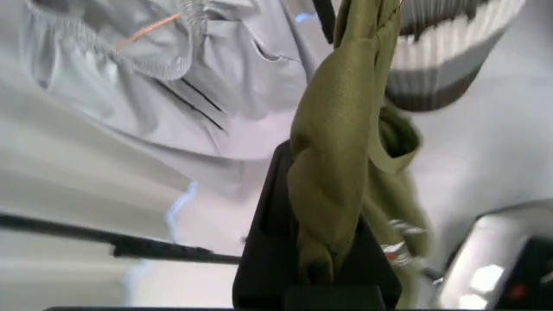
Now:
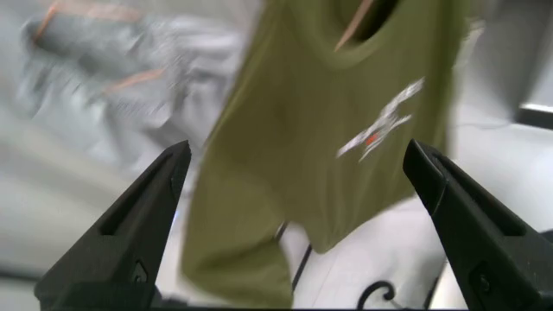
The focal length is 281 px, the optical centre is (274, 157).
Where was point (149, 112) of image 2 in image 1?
[165, 68]
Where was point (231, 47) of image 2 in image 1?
out of view
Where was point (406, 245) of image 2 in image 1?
[432, 207]
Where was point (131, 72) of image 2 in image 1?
[142, 24]
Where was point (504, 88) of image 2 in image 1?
out of view
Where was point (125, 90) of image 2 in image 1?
[138, 44]
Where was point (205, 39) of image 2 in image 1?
out of view
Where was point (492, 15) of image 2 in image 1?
out of view
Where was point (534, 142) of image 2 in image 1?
out of view
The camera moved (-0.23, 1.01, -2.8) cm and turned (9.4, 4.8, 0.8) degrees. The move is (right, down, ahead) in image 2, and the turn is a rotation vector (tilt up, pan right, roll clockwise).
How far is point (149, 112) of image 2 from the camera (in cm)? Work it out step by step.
In image 1: (165, 68)
Lens distortion: small
Corrected for the turn = (165, 68) rotated by (-9.4, -4.8, -0.8) degrees = (141, 116)
Shift in x = 141 - 149 = -8 px, too small to triangulate
Depth by eye ≈ 46.0 cm
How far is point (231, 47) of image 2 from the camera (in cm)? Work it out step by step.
In image 1: out of view, so can't triangulate
Depth by eye ≈ 42.4 cm
